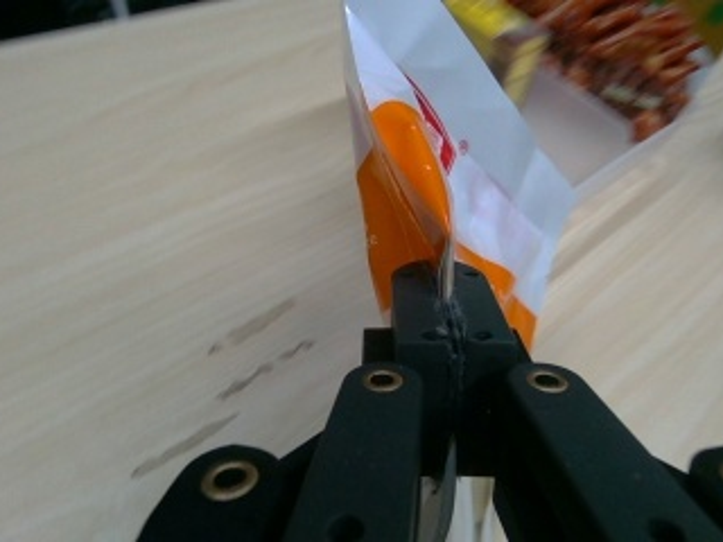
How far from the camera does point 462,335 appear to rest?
0.085m

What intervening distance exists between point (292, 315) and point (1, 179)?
19.5 cm

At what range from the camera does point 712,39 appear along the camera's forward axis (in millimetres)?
309

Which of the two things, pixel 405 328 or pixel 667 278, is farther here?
pixel 667 278

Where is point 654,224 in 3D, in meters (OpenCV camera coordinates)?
(0.205, -0.032, 0.330)

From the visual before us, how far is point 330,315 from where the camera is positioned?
0.862 ft

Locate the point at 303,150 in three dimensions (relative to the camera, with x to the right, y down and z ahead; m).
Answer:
(-0.039, -0.083, 0.338)

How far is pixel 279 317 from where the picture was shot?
0.259 m

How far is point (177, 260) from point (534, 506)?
246 mm

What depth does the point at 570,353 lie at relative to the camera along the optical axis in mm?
262

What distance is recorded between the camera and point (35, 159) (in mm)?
309

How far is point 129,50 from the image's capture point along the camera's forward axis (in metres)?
0.387

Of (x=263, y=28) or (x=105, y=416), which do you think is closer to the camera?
(x=105, y=416)

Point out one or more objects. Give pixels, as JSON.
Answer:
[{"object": "bag", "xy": [443, 193]}]

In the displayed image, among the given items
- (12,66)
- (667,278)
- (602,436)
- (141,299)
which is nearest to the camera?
(602,436)

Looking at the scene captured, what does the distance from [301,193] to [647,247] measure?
0.232 m

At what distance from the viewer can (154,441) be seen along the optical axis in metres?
0.216

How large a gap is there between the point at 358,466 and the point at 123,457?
0.193 metres
